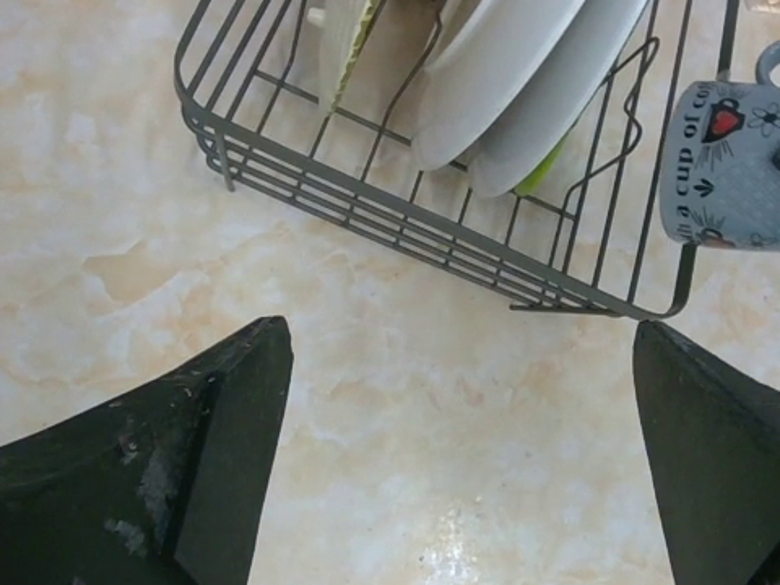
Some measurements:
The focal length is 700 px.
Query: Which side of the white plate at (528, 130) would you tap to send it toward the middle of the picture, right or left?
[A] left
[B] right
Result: [B] right
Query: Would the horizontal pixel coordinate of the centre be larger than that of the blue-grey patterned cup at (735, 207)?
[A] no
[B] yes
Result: [A] no
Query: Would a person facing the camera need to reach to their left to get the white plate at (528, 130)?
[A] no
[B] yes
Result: [B] yes
